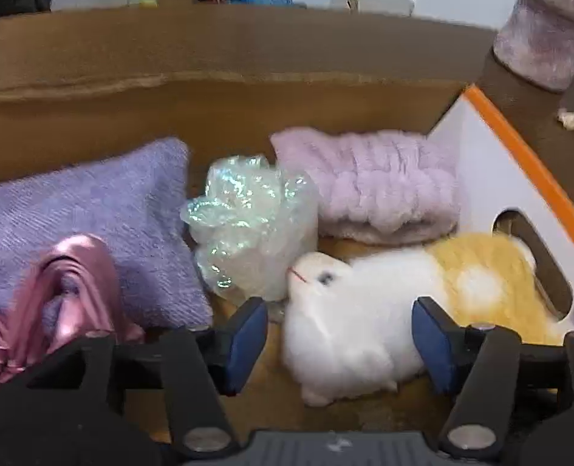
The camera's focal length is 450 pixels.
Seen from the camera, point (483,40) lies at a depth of 49.0 cm.
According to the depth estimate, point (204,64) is 33.0 cm from the camera.
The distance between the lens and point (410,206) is 21.7 cm.
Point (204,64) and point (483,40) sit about 36.4 cm from each other.
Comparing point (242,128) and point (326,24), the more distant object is point (326,24).
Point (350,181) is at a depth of 21.8 cm.
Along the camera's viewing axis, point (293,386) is 18.4 cm out.
